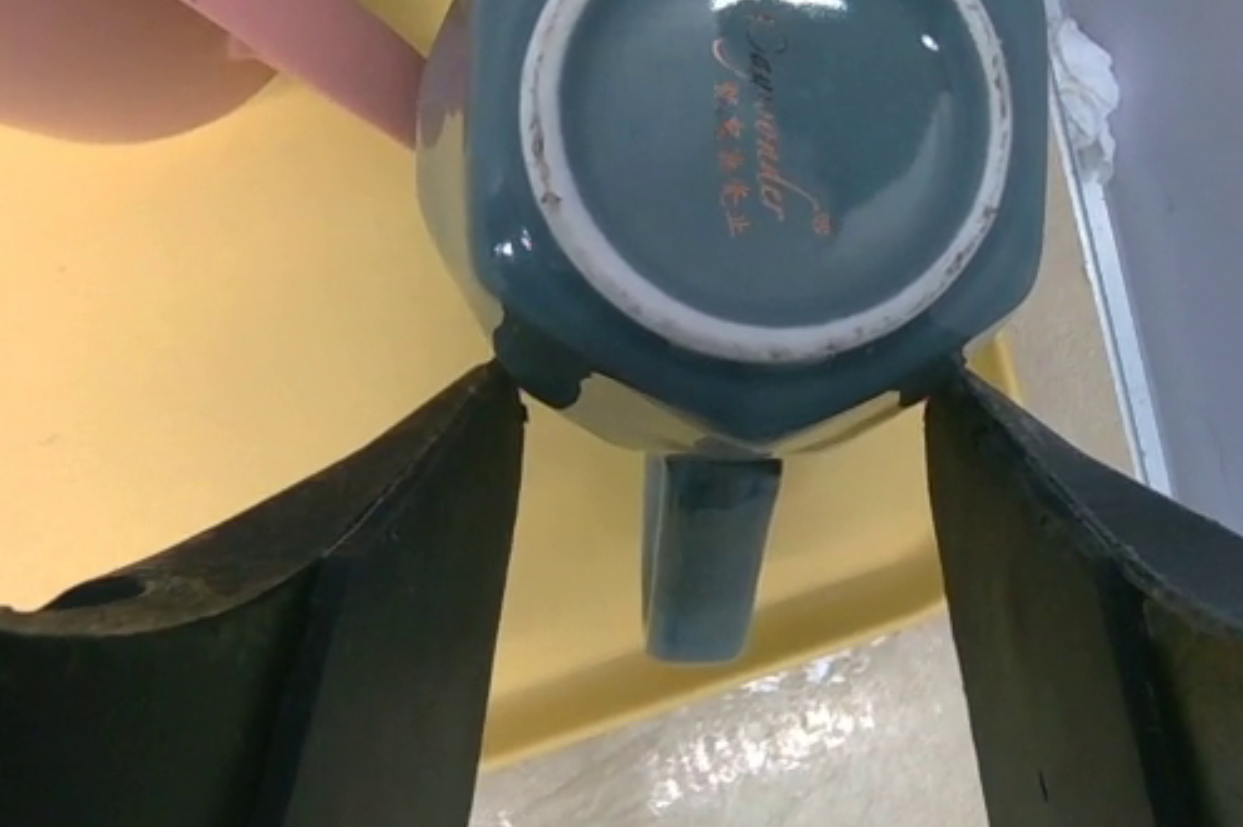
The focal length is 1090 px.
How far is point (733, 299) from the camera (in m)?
0.109
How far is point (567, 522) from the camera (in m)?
0.211
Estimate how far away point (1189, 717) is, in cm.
6.5
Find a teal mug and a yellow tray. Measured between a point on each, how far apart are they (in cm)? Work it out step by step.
Teal mug: at (733, 91), depth ≈ 11.3 cm
Yellow tray: at (16, 342), depth ≈ 19.8 cm
Gap across the image ≈ 13.6 cm
Depth gap = 19.8 − 11.3 = 8.5 cm
Distance = √(gap across the image² + depth gap²) = √(13.6² + 8.5²) = 16.0 cm
